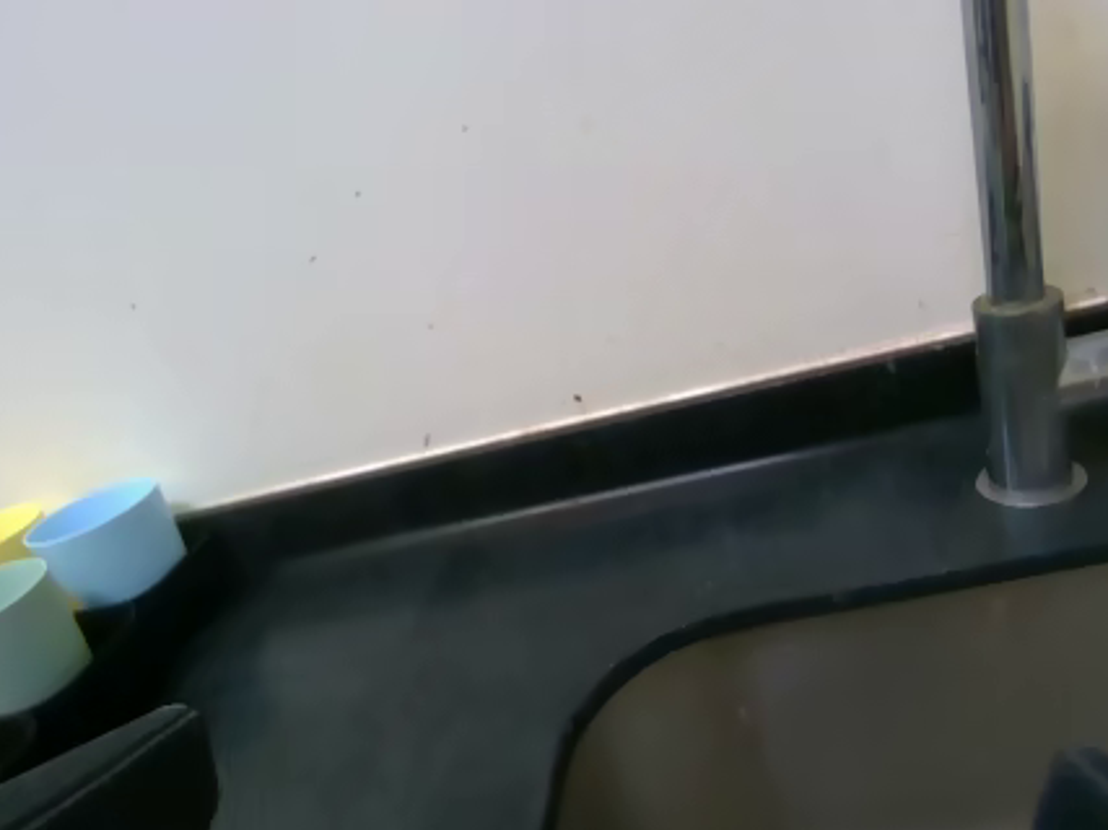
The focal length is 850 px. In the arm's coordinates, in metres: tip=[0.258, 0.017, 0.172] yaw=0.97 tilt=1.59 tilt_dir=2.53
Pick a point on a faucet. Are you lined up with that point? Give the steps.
Faucet: at (1047, 374)
Spot straight below the gripper: below the picture
Offset right in the picture ≈ 0.157 m
Offset up in the picture ≈ 0.289 m
Picture right, in the arm's axes = (cos(yaw), sin(yaw)) = (cos(0.97), sin(0.97)) = (0.565, 0.825)
Picture up, in the arm's axes = (-sin(yaw), cos(yaw)) = (-0.825, 0.565)
Move = offset right × picture right + offset up × picture up = 0.157 × (0.565, 0.825) + 0.289 × (-0.825, 0.565) = (-0.150, 0.293) m
Target = tip + move = (0.258, 0.017) + (-0.150, 0.293) = (0.108, 0.310) m
Length of the move = √((-0.150)² + 0.293²) = 0.329 m
Lined up (within 0.02 m)? 0.329 ≥ 0.02, so no
